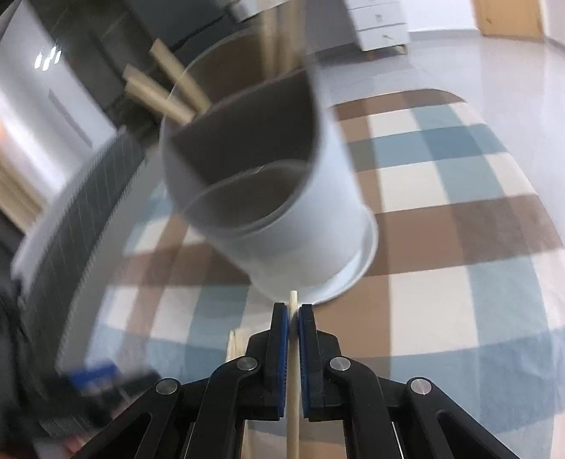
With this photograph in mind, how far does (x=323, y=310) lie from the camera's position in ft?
0.626

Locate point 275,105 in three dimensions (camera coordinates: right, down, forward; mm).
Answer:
(-4, -71, 138)

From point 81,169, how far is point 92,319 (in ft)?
2.408

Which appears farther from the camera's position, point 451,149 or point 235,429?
point 451,149

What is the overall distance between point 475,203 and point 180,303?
0.309 meters

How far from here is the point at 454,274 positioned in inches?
6.30

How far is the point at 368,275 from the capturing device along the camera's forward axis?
192 mm

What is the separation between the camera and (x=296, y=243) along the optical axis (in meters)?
0.136

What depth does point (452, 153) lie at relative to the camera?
0.749 ft

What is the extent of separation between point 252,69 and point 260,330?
7.71 inches

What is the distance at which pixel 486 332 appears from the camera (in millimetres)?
124

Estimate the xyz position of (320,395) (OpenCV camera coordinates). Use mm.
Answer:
(11, 49, 66)

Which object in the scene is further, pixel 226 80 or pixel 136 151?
pixel 136 151

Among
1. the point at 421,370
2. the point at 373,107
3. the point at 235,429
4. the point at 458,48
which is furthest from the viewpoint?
the point at 458,48

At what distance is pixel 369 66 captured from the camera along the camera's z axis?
1.344m

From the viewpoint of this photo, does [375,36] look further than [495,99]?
Yes

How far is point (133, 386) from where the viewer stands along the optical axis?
130 mm

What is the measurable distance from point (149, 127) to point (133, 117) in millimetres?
175

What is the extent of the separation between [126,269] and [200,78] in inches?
12.57

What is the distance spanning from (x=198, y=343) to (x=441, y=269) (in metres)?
0.218

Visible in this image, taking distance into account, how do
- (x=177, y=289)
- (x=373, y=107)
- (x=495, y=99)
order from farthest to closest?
1. (x=495, y=99)
2. (x=373, y=107)
3. (x=177, y=289)

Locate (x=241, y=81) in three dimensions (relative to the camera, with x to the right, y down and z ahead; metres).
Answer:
(-0.029, -0.102, 0.157)

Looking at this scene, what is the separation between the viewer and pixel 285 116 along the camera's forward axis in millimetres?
142
